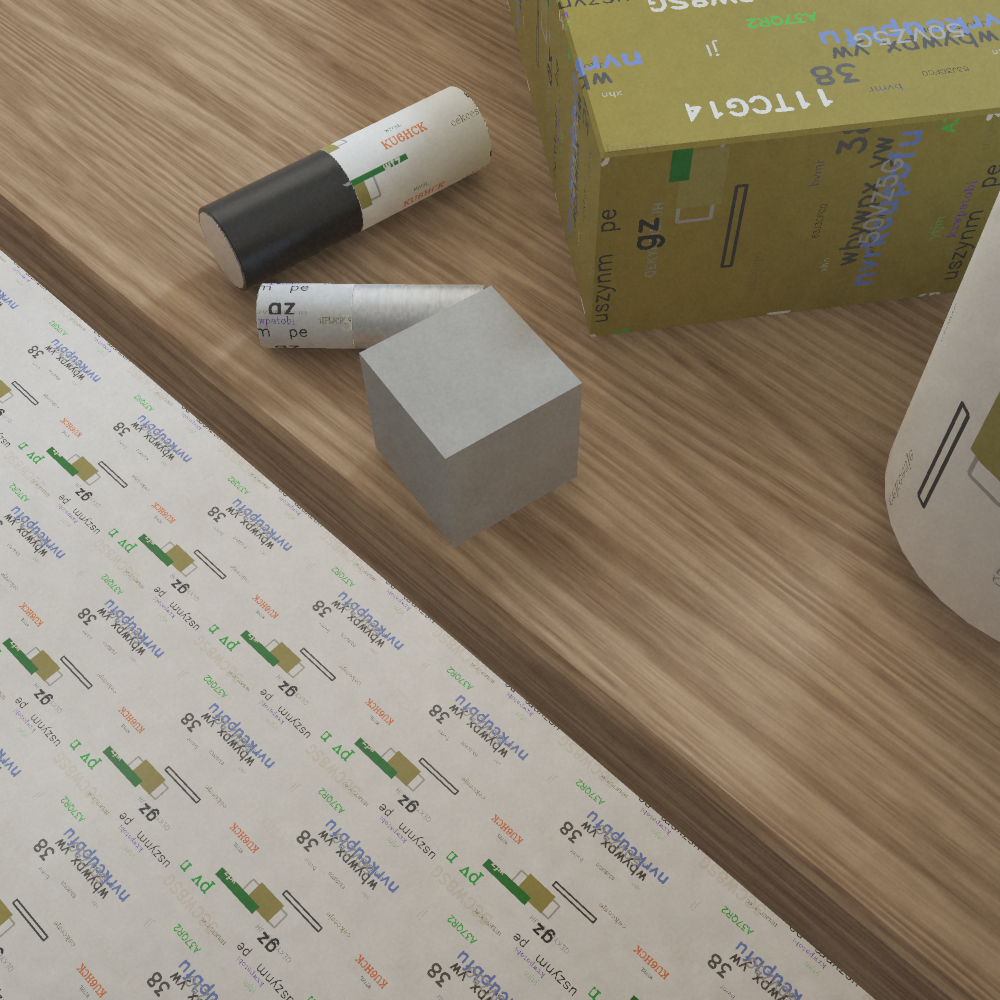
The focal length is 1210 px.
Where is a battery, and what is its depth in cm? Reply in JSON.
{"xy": [345, 187], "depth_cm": 27.8}
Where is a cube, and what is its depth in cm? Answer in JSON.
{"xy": [473, 413], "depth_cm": 22.4}
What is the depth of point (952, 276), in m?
0.275
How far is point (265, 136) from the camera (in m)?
0.316
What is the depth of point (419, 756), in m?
1.041
